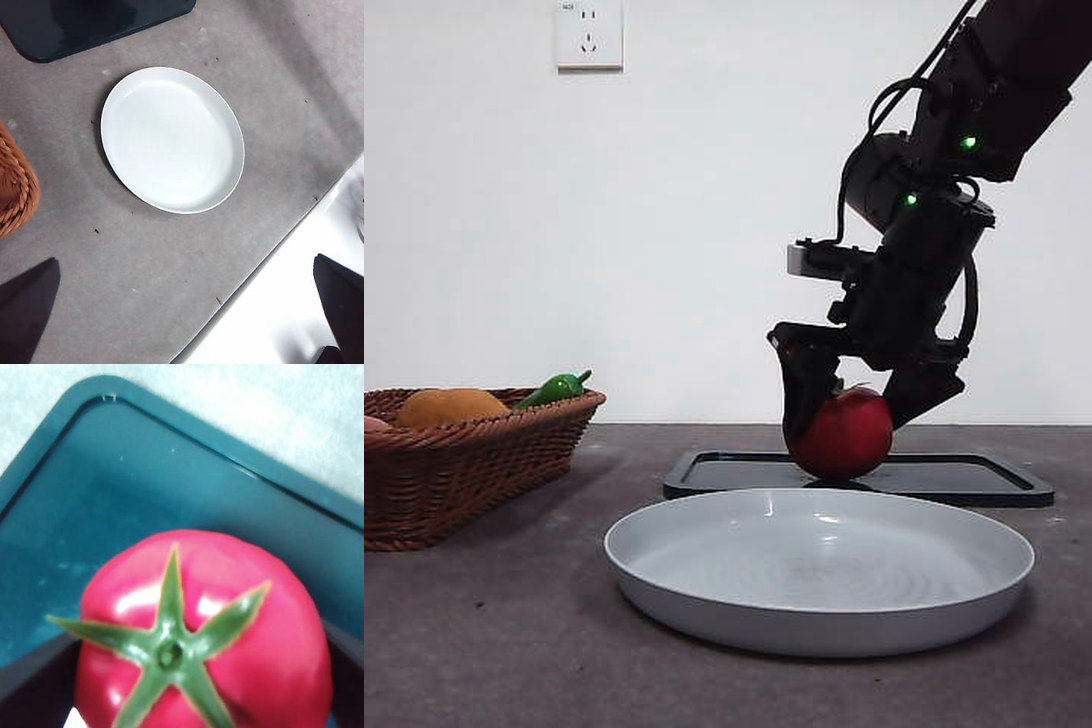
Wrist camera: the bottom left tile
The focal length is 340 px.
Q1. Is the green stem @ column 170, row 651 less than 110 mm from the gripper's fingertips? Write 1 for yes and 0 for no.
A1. 1

